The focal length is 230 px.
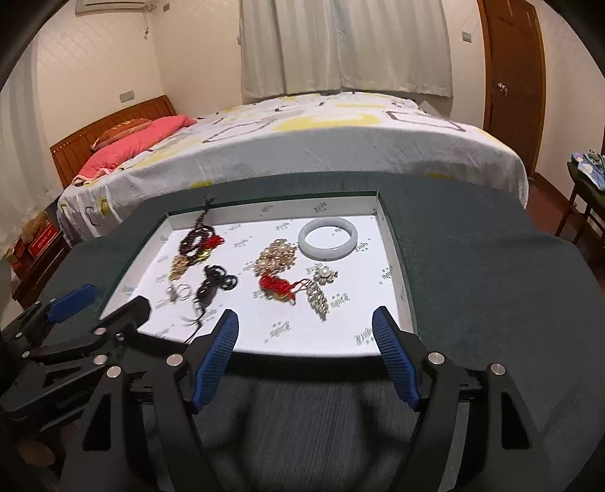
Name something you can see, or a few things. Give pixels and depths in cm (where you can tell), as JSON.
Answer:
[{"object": "white bangle", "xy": [327, 238]}, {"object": "white-lined tray", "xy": [393, 265], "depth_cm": 21.0}]

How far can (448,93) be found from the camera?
3.974 feet

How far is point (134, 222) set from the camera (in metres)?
0.43

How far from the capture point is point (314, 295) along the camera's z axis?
21.4cm

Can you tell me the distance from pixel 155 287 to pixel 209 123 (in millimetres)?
1132

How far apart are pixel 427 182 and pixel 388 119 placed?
0.714 feet

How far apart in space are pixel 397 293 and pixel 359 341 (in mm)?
56

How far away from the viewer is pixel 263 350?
178 mm

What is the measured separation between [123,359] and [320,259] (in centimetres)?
25.1

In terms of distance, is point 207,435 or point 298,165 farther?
point 298,165

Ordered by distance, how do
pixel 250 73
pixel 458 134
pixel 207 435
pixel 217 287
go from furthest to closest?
pixel 250 73, pixel 458 134, pixel 217 287, pixel 207 435

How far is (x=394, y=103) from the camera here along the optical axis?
0.91m

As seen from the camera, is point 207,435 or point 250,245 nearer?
point 207,435

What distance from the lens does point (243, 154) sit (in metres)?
0.49

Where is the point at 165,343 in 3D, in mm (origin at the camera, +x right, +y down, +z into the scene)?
(-118, 76, 160)

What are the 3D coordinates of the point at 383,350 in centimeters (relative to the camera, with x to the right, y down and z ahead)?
(3.6, 4.4, 9.5)

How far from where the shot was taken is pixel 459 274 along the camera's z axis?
0.673 ft

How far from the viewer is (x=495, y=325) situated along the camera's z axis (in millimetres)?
154
